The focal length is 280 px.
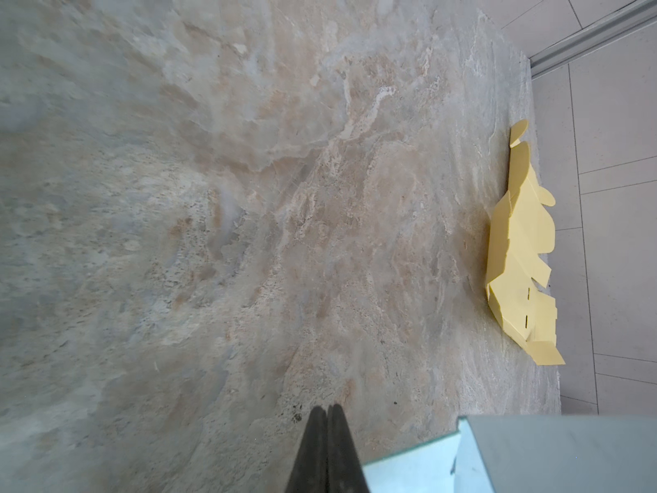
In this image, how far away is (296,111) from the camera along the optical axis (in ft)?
0.626

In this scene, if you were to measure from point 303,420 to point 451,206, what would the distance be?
0.256 metres

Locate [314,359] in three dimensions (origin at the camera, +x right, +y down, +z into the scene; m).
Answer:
(-0.010, 0.071, 0.181)

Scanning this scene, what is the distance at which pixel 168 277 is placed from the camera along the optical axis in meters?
0.133

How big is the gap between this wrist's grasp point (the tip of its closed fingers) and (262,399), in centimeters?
7.9

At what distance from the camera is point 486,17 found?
42.6 cm

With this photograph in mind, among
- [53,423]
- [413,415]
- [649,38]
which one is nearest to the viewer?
[53,423]

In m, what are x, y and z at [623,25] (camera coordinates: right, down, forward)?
(0.498, -0.347, 0.492)

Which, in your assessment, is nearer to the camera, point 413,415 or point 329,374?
point 329,374

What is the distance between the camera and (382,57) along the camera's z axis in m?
0.256

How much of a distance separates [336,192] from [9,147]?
0.162m

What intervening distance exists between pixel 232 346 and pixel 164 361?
1.28 inches

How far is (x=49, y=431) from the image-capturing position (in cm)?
10.2

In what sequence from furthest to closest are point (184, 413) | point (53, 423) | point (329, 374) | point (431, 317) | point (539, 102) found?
point (539, 102) > point (431, 317) > point (329, 374) > point (184, 413) > point (53, 423)

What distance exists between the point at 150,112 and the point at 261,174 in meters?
0.060

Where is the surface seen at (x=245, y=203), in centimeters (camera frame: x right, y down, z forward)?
(-4.9, -2.3, 16.2)

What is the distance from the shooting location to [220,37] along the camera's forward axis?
0.531 ft

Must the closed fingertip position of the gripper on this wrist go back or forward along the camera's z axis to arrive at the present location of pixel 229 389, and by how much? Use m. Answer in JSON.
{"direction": "forward", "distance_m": 0.054}

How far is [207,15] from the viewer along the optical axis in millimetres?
159

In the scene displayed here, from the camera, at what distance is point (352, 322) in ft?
0.675

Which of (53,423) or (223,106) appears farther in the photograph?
(223,106)

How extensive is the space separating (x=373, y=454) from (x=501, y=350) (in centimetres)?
26.2

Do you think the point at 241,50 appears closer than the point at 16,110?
No

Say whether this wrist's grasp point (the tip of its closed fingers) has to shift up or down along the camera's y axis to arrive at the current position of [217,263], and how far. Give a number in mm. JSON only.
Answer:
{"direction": "up", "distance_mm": 47}

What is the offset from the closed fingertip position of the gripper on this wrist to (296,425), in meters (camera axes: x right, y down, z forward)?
(-0.019, 0.050, 0.077)

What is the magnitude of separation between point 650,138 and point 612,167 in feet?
0.185

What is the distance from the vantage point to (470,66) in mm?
376
